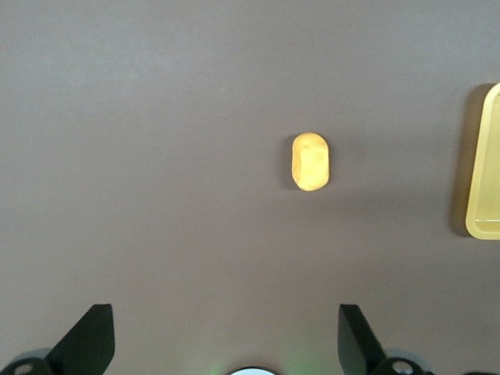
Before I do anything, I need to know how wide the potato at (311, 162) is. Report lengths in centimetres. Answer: ~6.1 centimetres
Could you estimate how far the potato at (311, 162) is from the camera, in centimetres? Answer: ~59.8 centimetres
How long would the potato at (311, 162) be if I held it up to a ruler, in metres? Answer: ~0.093 metres
